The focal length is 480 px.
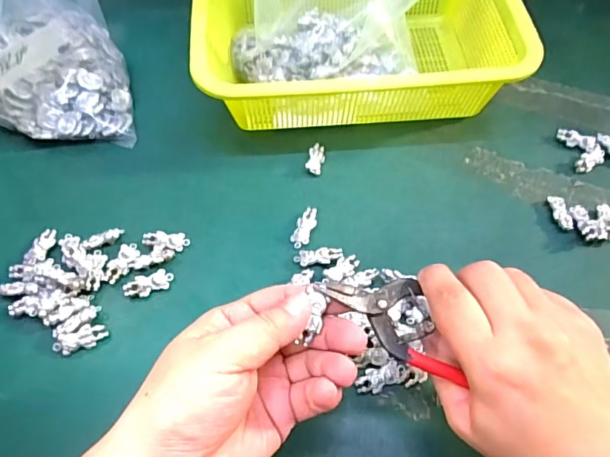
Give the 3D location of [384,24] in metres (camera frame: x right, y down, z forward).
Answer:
(0.074, -0.191, 0.443)

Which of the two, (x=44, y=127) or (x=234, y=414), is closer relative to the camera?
(x=234, y=414)

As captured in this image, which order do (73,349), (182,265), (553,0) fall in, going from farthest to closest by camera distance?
1. (553,0)
2. (182,265)
3. (73,349)

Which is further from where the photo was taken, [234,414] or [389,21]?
[389,21]

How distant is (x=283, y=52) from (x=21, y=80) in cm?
22.7

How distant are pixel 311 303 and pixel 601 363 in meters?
0.14

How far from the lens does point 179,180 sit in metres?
0.39

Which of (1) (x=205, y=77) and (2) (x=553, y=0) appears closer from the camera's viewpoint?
(1) (x=205, y=77)

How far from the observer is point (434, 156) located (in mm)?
402

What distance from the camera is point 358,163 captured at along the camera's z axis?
40.0 centimetres

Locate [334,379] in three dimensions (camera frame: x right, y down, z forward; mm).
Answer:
(13, 69, 217)

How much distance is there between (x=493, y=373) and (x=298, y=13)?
36.7 centimetres

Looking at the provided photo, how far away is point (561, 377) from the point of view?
212 mm

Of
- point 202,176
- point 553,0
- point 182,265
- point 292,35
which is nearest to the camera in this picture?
point 182,265

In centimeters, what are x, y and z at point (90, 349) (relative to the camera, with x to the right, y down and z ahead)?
(-14.3, 8.1, 31.9)

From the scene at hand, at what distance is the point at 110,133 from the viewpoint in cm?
41.1

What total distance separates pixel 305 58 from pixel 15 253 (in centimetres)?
28.4

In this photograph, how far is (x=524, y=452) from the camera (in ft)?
0.70

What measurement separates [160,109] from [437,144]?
25.1cm

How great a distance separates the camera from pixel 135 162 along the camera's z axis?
0.41m

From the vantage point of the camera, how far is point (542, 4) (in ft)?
1.66

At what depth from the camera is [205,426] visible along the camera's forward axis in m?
0.20

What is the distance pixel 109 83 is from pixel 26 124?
0.08 meters
